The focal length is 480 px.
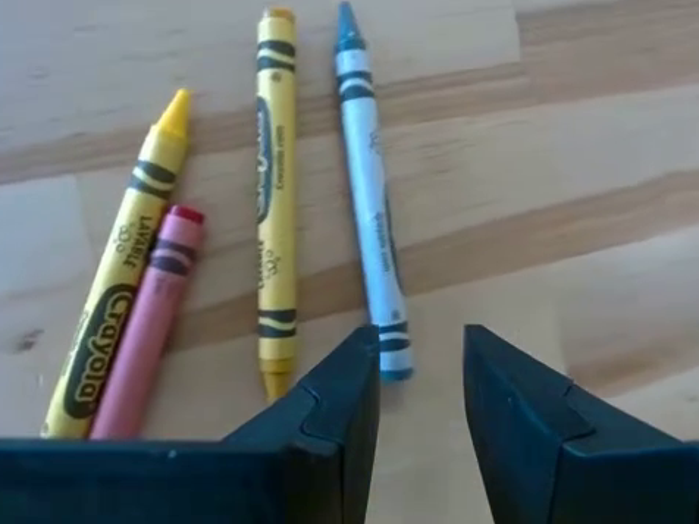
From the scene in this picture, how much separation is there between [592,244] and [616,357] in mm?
35

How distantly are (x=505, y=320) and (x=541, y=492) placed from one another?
0.069m

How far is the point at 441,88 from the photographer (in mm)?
125

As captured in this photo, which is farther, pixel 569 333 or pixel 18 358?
pixel 569 333

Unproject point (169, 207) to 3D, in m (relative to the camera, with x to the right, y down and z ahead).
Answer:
(-0.041, -0.012, 0.110)

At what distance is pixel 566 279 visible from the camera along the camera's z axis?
5.23 inches

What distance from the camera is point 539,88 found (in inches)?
5.15

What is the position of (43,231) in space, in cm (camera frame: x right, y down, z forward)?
(-6.6, -0.7, 10.7)

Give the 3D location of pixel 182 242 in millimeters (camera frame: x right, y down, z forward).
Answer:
(-36, -4, 107)

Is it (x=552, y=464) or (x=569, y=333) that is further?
(x=569, y=333)

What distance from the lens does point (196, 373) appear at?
11.3cm

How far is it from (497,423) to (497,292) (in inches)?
2.18

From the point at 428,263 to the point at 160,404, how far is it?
0.238 feet

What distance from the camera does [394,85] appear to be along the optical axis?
0.401 feet

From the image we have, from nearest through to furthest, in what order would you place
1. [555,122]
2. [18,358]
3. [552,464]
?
[552,464], [18,358], [555,122]

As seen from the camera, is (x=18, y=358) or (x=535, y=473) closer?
(x=535, y=473)

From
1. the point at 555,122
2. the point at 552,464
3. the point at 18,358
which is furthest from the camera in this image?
the point at 555,122

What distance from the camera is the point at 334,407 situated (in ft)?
0.217

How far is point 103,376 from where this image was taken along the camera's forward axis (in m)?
0.104

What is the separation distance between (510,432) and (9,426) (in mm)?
103

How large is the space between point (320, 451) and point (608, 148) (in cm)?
12.7

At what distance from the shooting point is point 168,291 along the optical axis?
0.106 m

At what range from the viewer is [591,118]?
0.440 feet
